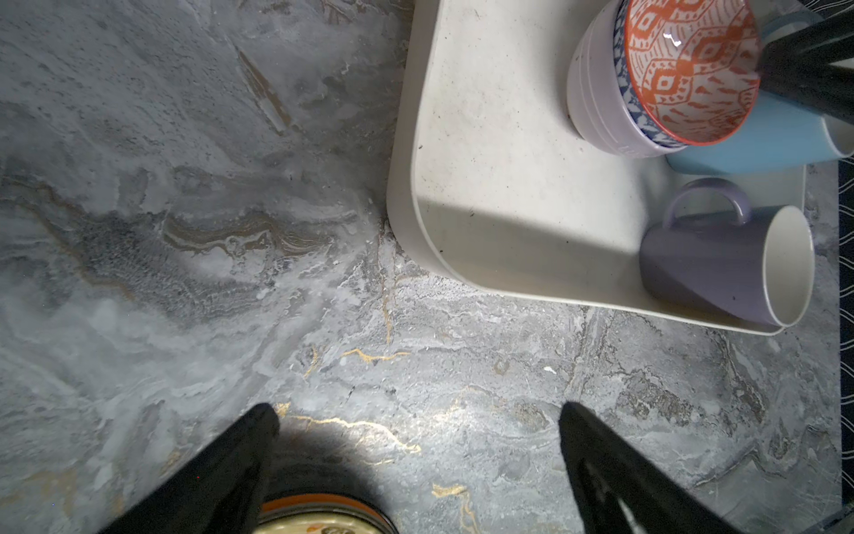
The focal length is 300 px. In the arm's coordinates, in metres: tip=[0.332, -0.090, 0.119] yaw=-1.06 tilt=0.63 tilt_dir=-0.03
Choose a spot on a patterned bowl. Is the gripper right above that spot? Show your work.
Patterned bowl: at (686, 47)
Going straight down, the gripper lands at: (358, 344)
Error right in the picture ≈ 0.242 m
Error up in the picture ≈ 0.207 m
Picture right, in the arm's axes = (cos(yaw), sin(yaw)) = (cos(-1.06), sin(-1.06)) = (0.489, -0.872)
Picture up, in the arm's axes = (-sin(yaw), cos(yaw)) = (0.872, 0.489)
Move = error right * picture right + error up * picture up = 0.242 * (0.489, -0.872) + 0.207 * (0.872, 0.489) = (0.299, -0.110) m
Target = tip + move = (0.332, -0.090) + (0.299, -0.110) = (0.631, -0.200) m
Length of the move = sqrt(0.299^2 + (-0.110)^2) = 0.319 m
Lined up (within 0.02 m)? 0.319 >= 0.02, so no
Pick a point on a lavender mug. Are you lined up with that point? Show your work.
Lavender mug: at (731, 262)
Going straight down, the gripper lands at: (358, 344)
Error right in the picture ≈ 0.271 m
Error up in the picture ≈ 0.050 m
Picture right, in the arm's axes = (cos(yaw), sin(yaw)) = (cos(-1.06), sin(-1.06)) = (0.489, -0.872)
Picture up, in the arm's axes = (-sin(yaw), cos(yaw)) = (0.872, 0.489)
Move = error right * picture right + error up * picture up = 0.271 * (0.489, -0.872) + 0.050 * (0.872, 0.489) = (0.176, -0.212) m
Target = tip + move = (0.332, -0.090) + (0.176, -0.212) = (0.508, -0.302) m
Length of the move = sqrt(0.176^2 + (-0.212)^2) = 0.276 m
Lined up (within 0.02 m)? 0.276 >= 0.02, so no
